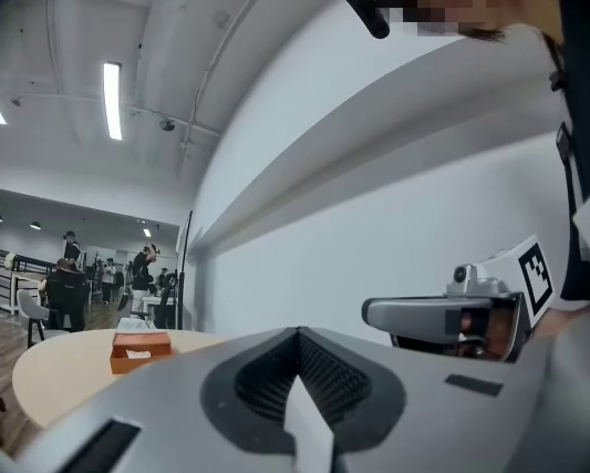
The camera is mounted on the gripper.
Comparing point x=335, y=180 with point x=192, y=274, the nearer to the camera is point x=335, y=180.
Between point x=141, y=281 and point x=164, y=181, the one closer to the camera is point x=141, y=281.
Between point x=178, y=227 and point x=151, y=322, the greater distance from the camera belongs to point x=178, y=227.
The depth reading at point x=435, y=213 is 0.31 m.
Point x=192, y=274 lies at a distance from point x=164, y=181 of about 2.04 m.
